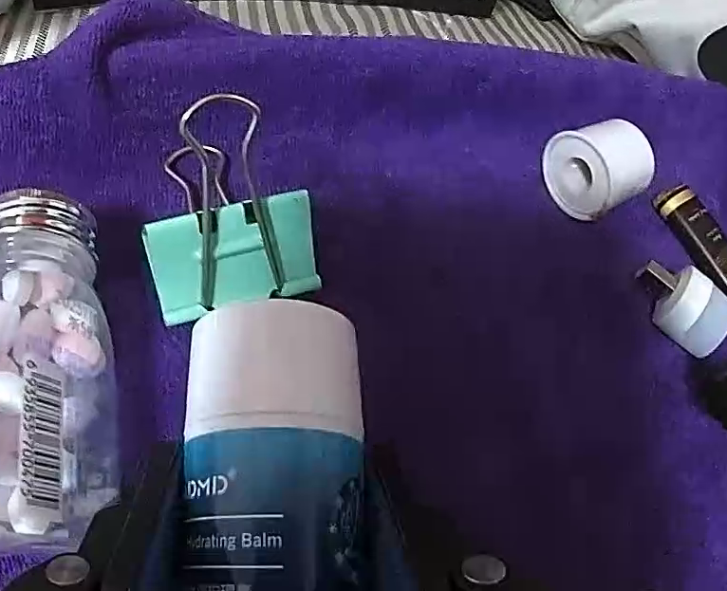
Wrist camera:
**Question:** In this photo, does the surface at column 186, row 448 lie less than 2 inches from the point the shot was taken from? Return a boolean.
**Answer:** False

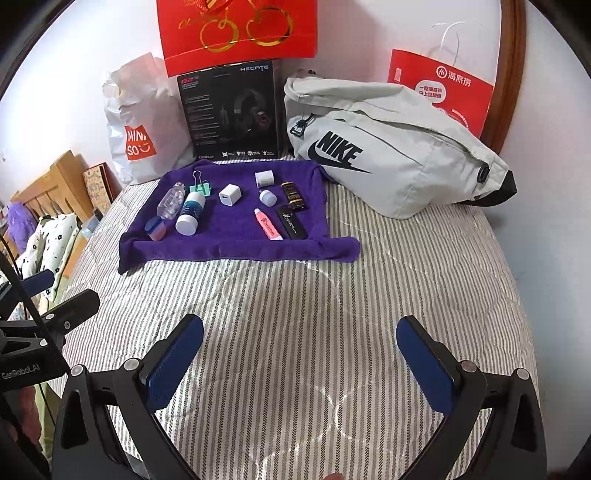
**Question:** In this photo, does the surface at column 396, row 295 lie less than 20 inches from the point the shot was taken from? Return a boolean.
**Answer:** True

